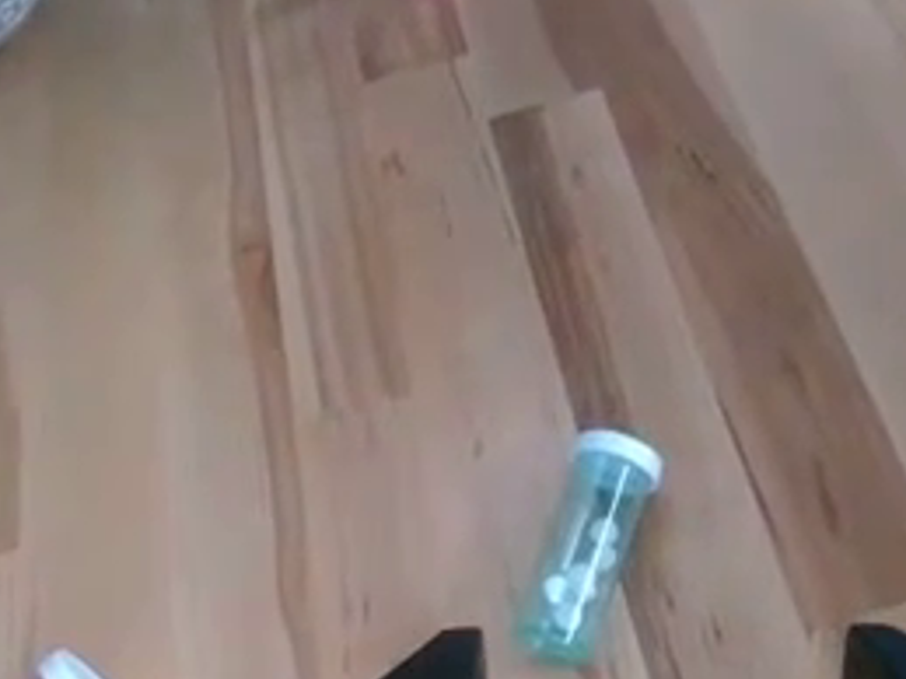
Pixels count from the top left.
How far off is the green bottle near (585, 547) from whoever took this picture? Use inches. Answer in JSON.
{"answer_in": 12.5}
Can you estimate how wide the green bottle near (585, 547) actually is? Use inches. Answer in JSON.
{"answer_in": 0.9}
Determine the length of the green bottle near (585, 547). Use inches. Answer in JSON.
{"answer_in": 2.6}
